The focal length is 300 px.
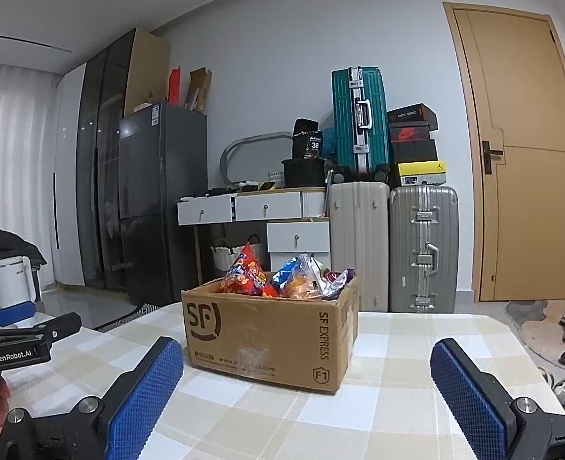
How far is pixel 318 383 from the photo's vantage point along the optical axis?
29.4 cm

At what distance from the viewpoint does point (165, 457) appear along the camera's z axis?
192mm

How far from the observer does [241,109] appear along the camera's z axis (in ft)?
7.587

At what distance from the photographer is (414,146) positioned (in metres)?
1.576

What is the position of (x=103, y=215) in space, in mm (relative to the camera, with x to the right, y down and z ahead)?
(-1613, -157, 2400)

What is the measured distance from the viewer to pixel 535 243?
162.6cm

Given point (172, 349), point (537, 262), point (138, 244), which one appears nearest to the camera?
point (172, 349)

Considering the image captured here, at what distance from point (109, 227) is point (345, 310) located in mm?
2616

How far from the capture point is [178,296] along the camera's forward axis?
2.107 m

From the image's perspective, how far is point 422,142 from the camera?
156.0 centimetres

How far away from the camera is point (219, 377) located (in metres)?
0.340

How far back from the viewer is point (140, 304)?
224.9 centimetres

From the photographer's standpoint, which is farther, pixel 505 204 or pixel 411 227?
pixel 505 204

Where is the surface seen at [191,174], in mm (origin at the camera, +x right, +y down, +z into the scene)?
(-716, -442, 2289)

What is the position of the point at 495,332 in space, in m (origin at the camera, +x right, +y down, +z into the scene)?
(0.339, 0.158, 0.377)

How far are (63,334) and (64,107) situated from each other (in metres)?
3.577

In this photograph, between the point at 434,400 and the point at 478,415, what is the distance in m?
0.243

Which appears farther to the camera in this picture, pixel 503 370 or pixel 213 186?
pixel 213 186

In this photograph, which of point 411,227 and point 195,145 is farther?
point 195,145

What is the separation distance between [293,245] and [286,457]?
153.7 centimetres

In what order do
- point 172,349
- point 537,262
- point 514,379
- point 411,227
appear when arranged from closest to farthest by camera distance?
point 172,349 → point 514,379 → point 411,227 → point 537,262

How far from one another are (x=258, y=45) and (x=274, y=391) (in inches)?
102.90

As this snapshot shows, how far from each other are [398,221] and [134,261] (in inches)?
77.80
